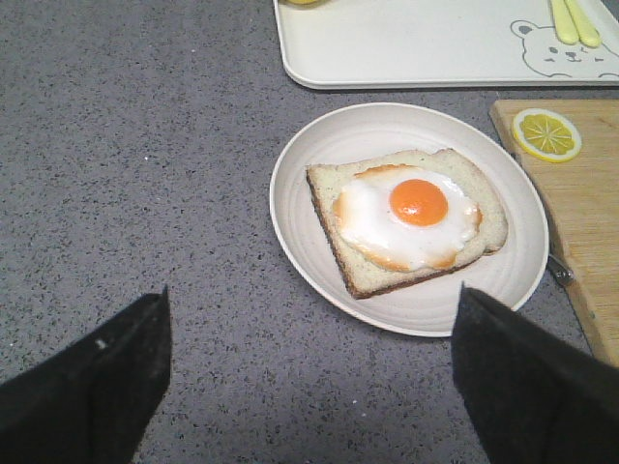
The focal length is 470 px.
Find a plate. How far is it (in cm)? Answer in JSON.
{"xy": [355, 132], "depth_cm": 39.4}
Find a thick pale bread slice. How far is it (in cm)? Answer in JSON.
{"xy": [366, 280], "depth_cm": 30.9}
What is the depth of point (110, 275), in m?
0.311
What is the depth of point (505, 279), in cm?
33.3
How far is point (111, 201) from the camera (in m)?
0.343
